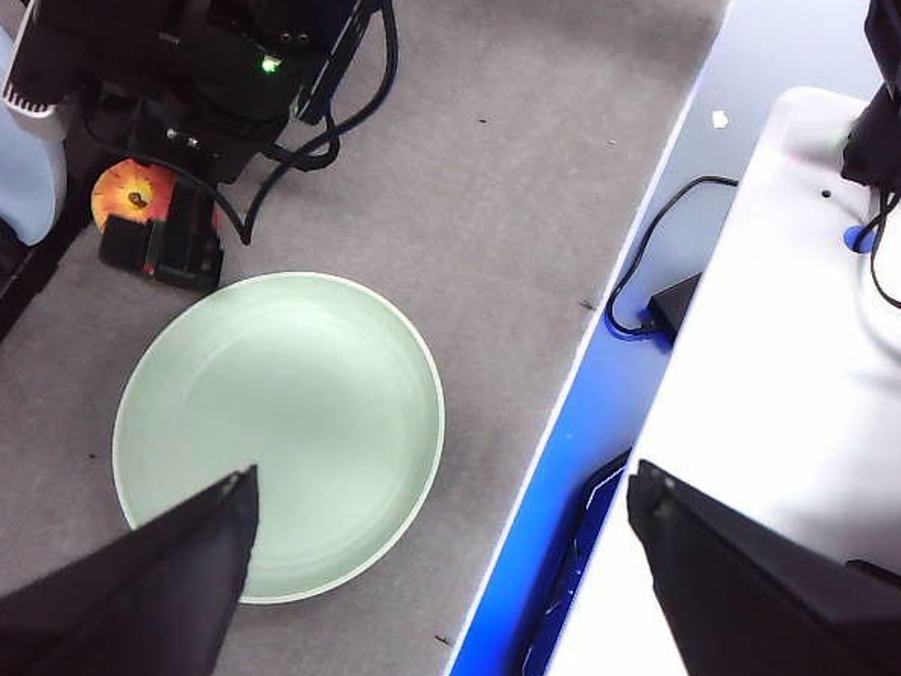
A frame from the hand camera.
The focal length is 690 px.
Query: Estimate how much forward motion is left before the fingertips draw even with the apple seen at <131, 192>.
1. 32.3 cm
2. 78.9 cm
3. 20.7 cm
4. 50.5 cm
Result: 1
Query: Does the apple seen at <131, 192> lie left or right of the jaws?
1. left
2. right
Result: 1
